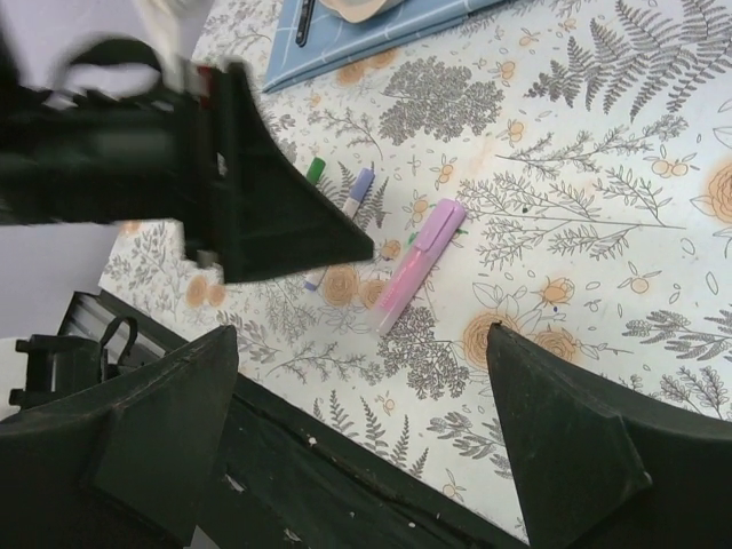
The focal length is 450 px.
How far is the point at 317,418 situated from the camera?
377 mm

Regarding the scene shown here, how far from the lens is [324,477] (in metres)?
0.360

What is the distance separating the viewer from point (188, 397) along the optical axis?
10.8 centimetres

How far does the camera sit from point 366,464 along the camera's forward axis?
34.0 cm

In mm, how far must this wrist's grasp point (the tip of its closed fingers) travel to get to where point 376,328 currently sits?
211

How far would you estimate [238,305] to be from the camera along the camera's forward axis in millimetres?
474

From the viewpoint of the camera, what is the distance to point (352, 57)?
0.467 metres

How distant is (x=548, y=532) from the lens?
0.099 metres

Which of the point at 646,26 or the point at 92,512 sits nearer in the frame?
the point at 92,512

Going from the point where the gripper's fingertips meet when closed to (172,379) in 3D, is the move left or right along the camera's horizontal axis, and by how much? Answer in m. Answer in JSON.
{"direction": "left", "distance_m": 0.042}

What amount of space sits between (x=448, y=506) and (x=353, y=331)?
150 millimetres

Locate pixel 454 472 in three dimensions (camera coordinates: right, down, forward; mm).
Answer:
(59, 129, 299)

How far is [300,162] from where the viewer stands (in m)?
0.480

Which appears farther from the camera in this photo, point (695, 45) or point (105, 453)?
point (695, 45)

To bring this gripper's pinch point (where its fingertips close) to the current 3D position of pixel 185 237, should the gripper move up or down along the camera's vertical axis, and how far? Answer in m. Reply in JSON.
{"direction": "up", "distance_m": 0.039}

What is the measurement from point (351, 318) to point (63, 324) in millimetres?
554

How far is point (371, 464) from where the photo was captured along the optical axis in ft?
1.110

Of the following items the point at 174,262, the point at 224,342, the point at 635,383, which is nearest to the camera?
the point at 224,342

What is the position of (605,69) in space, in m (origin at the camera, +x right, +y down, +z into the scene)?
(0.169, -0.149, 0.314)

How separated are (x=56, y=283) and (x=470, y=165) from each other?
643 millimetres

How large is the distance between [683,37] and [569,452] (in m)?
0.324

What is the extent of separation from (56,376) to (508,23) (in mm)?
496

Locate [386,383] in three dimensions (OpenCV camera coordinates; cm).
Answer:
(1.5, 8.1, 34.8)

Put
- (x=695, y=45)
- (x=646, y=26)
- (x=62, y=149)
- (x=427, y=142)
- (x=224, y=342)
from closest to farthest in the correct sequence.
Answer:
(x=224, y=342)
(x=62, y=149)
(x=695, y=45)
(x=646, y=26)
(x=427, y=142)

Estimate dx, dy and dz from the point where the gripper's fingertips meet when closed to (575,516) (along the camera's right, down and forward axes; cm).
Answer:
(4.2, 2.7, -6.3)

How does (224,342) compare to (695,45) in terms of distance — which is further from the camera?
(695,45)

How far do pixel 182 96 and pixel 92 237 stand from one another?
60.4 cm
